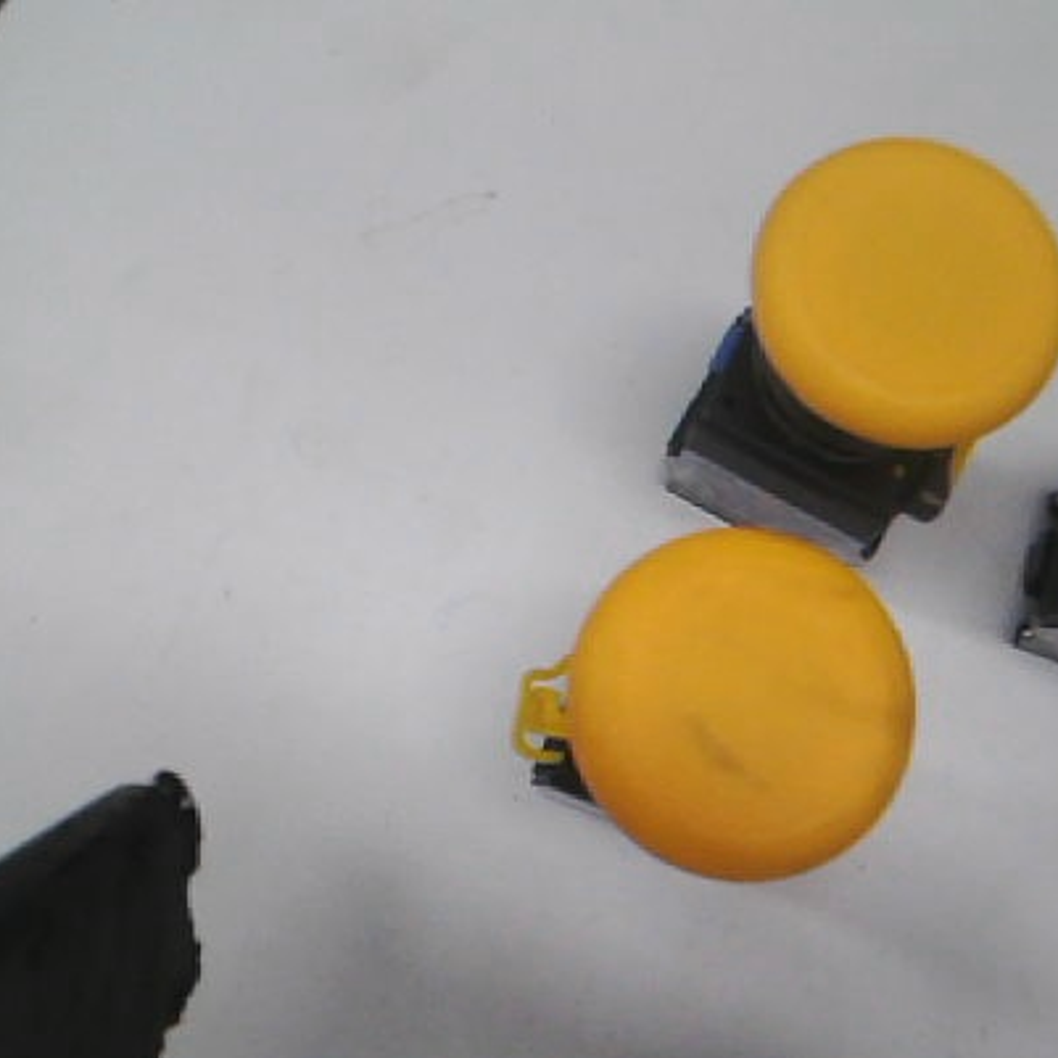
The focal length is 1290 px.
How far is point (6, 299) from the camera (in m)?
0.215
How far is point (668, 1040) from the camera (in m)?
0.199
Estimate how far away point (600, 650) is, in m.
0.139
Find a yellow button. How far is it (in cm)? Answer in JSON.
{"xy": [908, 270], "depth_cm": 15.1}
